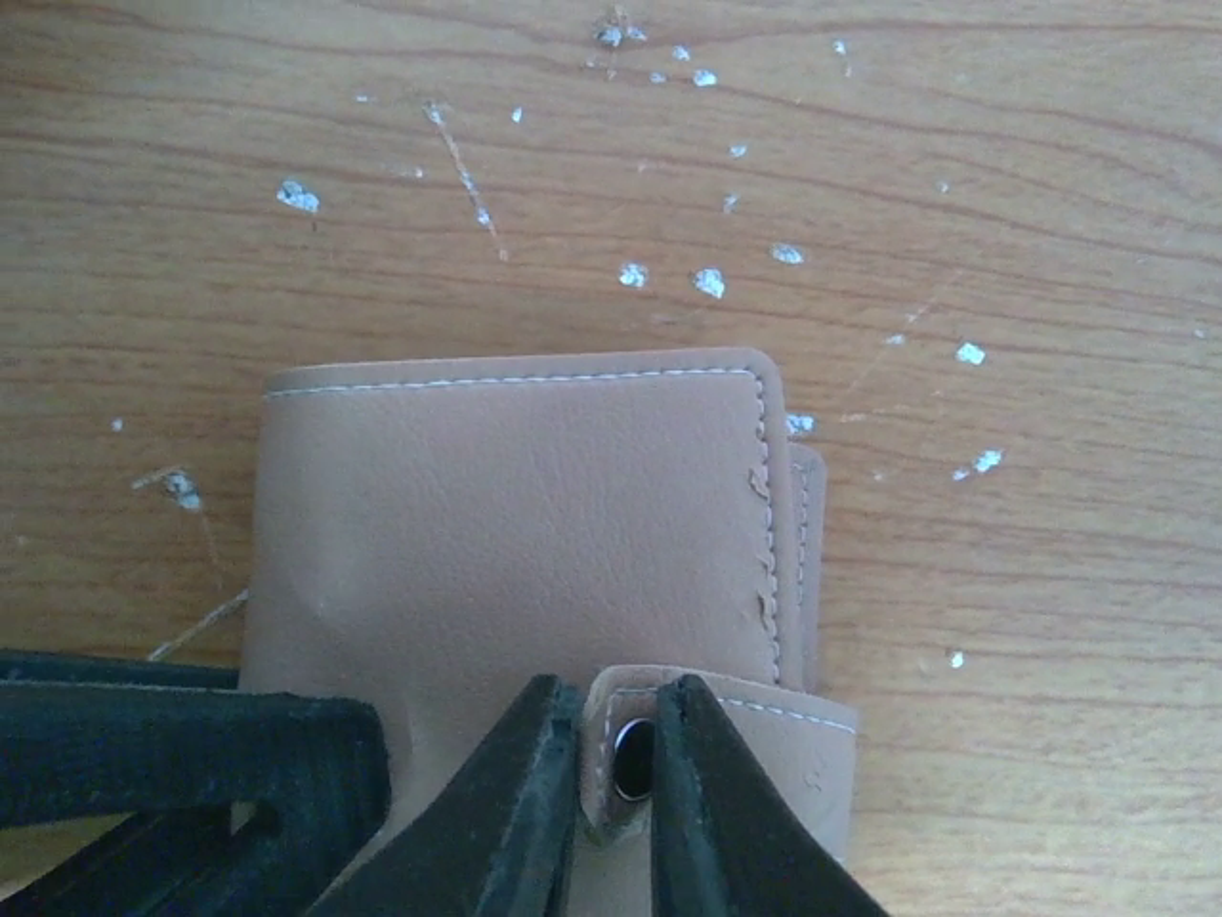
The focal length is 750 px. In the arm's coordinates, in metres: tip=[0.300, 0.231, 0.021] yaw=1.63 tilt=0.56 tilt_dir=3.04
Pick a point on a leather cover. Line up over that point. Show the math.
Leather cover: pixel (478, 526)
Going straight down, the gripper lands at: (622, 709)
Offset right in the picture ≈ -0.018 m
Offset up in the picture ≈ 0.023 m
Picture right, in the arm's axes = (cos(yaw), sin(yaw)) = (cos(1.63), sin(1.63)) = (-0.059, 0.998)
Picture up, in the arm's axes = (-sin(yaw), cos(yaw)) = (-0.998, -0.059)
Move = offset right × picture right + offset up × picture up = -0.018 × (-0.059, 0.998) + 0.023 × (-0.998, -0.059) = (-0.022, -0.019) m
Target = tip + move = (0.300, 0.231) + (-0.022, -0.019) = (0.278, 0.212) m
Length of the move = √((-0.022)² + (-0.019)²) = 0.029 m
Lined up to begin with (within 0.02 m)? 0.029 ≥ 0.02, so no
